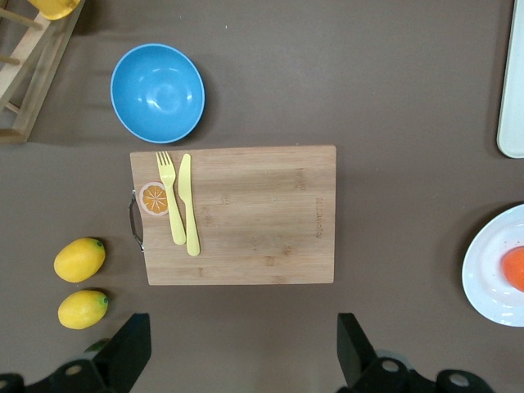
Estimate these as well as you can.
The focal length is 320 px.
**Question:** Within 2 inches, is the end effector aimed at the cutting board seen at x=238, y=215?
**Answer:** yes

**Question:** Advance the TCP 30 inches along its approach direction: would it remain short of the cutting board?
**Answer:** no

